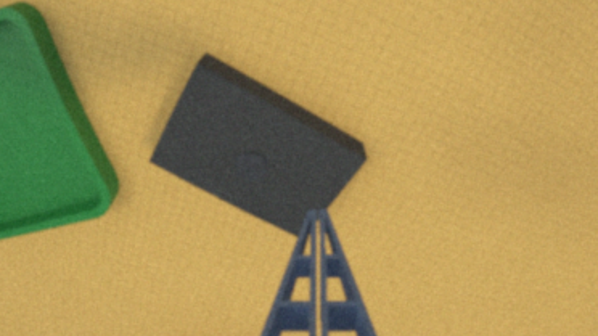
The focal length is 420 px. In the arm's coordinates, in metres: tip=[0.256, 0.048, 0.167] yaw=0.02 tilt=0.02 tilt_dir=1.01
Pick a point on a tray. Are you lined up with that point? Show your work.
Tray: at (10, 127)
Going straight down, the gripper lands at: (313, 69)
Offset right in the picture ≈ -0.232 m
Offset up in the picture ≈ -0.031 m
Picture right, in the arm's axes = (cos(yaw), sin(yaw)) = (cos(0.02), sin(0.02)) = (1.000, 0.020)
Picture up, in the arm's axes = (-sin(yaw), cos(yaw)) = (-0.020, 1.000)
Move = offset right * picture right + offset up * picture up = -0.232 * (1.000, 0.020) + (-0.031) * (-0.020, 1.000) = (-0.231, -0.036) m
New position = tip + move = (0.256, 0.048) + (-0.231, -0.036) = (0.025, 0.012) m
Length of the move = sqrt((-0.231)^2 + (-0.036)^2) = 0.234 m
Lined up (within 0.02 m)? 0.234 >= 0.02, so no
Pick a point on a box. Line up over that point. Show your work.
Box: at (261, 126)
Going straight down, the gripper lands at: (313, 69)
Offset right in the picture ≈ -0.031 m
Offset up in the picture ≈ -0.026 m
Picture right, in the arm's axes = (cos(yaw), sin(yaw)) = (cos(0.02), sin(0.02)) = (1.000, 0.020)
Picture up, in the arm's axes = (-sin(yaw), cos(yaw)) = (-0.020, 1.000)
Move = offset right * picture right + offset up * picture up = -0.031 * (1.000, 0.020) + (-0.026) * (-0.020, 1.000) = (-0.030, -0.027) m
New position = tip + move = (0.256, 0.048) + (-0.030, -0.027) = (0.226, 0.021) m
Length of the move = sqrt((-0.030)^2 + (-0.027)^2) = 0.040 m
Lined up before the move (within 0.02 m)? 0.040 >= 0.02, so no
